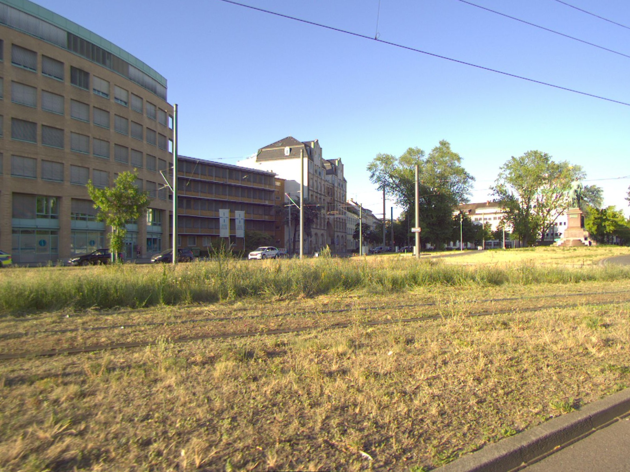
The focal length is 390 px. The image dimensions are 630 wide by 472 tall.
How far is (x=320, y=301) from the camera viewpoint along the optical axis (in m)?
8.99

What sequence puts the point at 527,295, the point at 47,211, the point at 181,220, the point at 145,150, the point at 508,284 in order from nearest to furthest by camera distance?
the point at 527,295
the point at 508,284
the point at 47,211
the point at 145,150
the point at 181,220

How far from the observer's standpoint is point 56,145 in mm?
40441

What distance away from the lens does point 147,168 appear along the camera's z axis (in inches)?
2064

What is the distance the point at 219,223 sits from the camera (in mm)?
57950

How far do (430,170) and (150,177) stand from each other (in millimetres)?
47644

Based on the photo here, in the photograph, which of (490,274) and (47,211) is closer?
(490,274)

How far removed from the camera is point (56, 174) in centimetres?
4048

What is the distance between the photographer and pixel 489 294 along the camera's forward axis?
35.3ft

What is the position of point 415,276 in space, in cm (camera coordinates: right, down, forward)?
(320, 124, 1246)

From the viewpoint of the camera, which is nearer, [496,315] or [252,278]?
[496,315]

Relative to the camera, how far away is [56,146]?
40.4 m

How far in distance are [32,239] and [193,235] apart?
30173mm

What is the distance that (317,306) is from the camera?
8588mm

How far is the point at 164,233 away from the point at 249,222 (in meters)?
22.7

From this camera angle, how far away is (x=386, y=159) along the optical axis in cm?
7346

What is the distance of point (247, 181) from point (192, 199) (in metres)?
13.3

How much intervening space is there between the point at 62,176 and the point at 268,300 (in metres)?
41.7

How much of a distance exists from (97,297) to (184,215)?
60.9 metres

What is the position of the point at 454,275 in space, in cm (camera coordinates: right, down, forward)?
(457, 125, 1292)

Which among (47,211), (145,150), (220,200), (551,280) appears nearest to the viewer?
(551,280)

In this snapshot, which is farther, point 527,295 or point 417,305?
point 527,295

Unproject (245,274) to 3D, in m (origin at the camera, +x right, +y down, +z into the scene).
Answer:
(-2.19, 1.15, 12.06)
